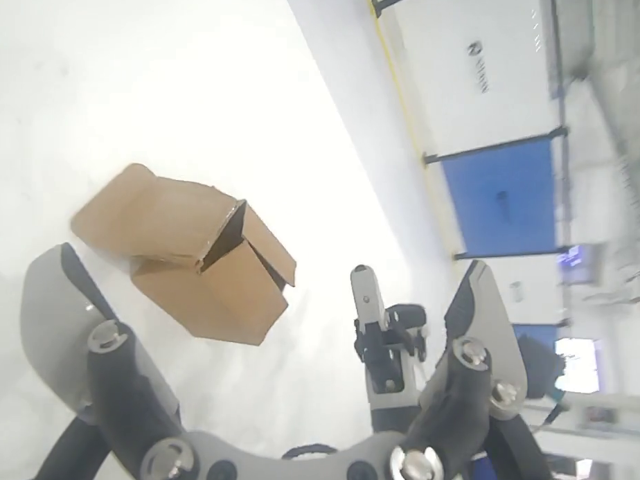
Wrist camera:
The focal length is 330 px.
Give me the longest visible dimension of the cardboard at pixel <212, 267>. ~16.4 centimeters.
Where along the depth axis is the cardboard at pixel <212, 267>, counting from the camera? ~21.7 centimeters.
